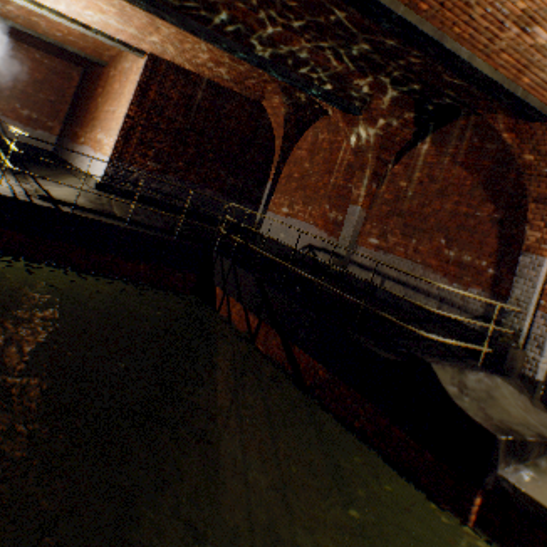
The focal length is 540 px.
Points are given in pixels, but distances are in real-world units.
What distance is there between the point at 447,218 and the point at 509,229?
1490 millimetres

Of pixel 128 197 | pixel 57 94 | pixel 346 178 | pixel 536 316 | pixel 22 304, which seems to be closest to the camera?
pixel 536 316

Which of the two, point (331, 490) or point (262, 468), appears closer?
point (331, 490)

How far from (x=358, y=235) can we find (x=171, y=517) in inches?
273

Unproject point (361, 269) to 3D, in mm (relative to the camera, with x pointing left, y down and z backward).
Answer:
(-2105, -187, -12654)

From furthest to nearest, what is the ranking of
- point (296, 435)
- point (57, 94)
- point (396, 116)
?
point (57, 94)
point (396, 116)
point (296, 435)

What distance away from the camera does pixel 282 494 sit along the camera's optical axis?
9.84 m

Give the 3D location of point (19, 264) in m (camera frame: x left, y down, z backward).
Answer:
(5.40, -0.33, -12.14)

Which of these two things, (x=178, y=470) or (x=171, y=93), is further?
(x=171, y=93)

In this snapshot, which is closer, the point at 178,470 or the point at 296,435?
the point at 296,435

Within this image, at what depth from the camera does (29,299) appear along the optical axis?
40.9ft

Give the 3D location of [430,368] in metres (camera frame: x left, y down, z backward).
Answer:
(-2.18, 1.23, -7.55)

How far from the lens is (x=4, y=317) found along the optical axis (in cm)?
1234

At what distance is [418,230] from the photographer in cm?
1135

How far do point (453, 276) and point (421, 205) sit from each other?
1.86m

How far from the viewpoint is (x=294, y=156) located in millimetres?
16269

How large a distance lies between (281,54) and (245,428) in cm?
739

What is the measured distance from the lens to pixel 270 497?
1009 centimetres

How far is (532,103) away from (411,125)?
14.2 feet

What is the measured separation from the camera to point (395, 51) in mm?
8352

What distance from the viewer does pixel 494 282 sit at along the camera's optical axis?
958 cm

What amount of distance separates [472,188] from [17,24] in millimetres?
15190

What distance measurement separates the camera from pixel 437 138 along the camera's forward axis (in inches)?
448
